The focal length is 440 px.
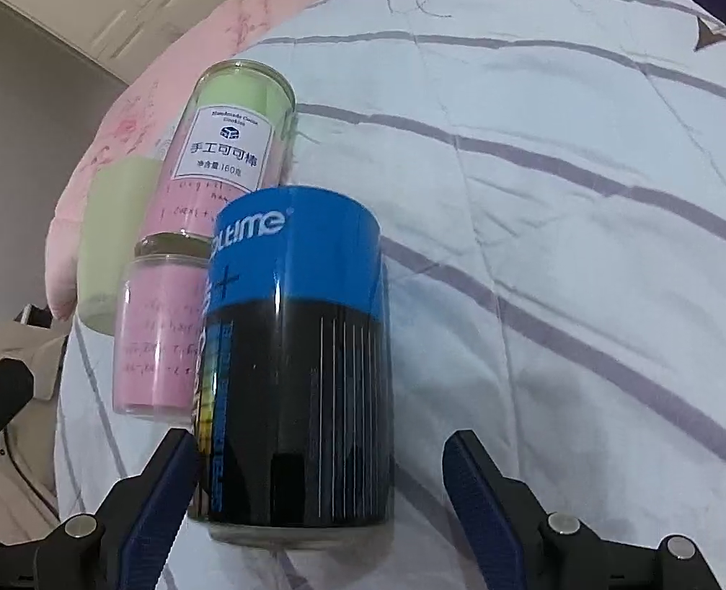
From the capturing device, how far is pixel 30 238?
6.865 feet

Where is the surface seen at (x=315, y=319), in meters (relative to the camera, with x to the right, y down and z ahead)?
(-0.014, 0.007, 0.127)

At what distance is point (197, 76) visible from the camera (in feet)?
3.299

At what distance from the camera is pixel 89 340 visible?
33.1 cm

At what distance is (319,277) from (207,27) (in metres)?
1.429

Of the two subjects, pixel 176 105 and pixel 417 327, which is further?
pixel 176 105

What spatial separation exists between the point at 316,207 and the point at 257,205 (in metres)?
0.020

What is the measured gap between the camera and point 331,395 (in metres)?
0.119

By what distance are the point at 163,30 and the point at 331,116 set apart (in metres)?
2.016

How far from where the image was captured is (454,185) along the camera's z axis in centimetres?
18.2

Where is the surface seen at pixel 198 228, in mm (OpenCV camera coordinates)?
(-73, -31, 188)

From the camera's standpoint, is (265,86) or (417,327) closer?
(417,327)

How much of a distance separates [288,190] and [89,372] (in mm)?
275

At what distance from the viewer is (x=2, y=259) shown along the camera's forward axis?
1894 mm

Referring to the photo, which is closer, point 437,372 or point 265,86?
point 437,372

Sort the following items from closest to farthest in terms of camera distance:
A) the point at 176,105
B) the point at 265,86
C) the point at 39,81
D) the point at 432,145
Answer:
the point at 432,145 < the point at 265,86 < the point at 176,105 < the point at 39,81

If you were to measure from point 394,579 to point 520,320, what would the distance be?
0.314ft

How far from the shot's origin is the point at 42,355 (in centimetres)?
73.6

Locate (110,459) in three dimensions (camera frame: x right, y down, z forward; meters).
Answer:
(-0.163, 0.107, 0.243)

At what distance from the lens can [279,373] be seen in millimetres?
118

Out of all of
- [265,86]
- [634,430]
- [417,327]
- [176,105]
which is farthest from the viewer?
[176,105]

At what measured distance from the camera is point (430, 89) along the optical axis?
0.216m
